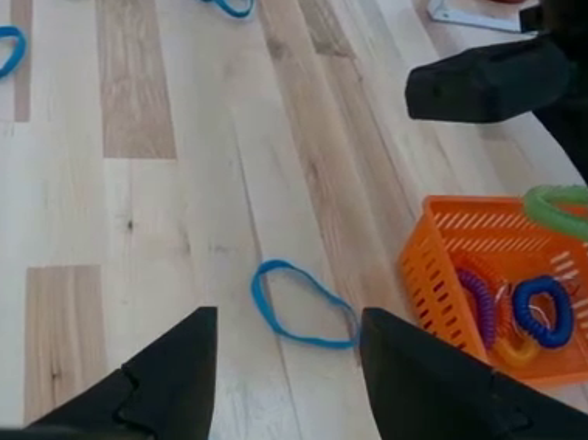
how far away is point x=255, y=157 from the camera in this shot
The distance between the lens and point x=255, y=157 is 34.9 cm.
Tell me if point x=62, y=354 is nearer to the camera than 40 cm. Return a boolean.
True
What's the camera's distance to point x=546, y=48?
The camera depth at point x=546, y=48 is 19.7 cm.
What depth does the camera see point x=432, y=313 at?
The depth of point x=432, y=313 is 30.3 cm.
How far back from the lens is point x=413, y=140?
The distance from the camera to point x=413, y=140 is 41.8 cm.
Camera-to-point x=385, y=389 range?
Point x=385, y=389 is at a depth of 9.1 cm.
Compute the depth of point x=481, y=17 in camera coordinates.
In this image, the depth of point x=481, y=17 is roughly 56.1 cm.
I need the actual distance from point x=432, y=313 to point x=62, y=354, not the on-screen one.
The actual distance between point x=432, y=313 and point x=62, y=354 is close to 20.6 cm.
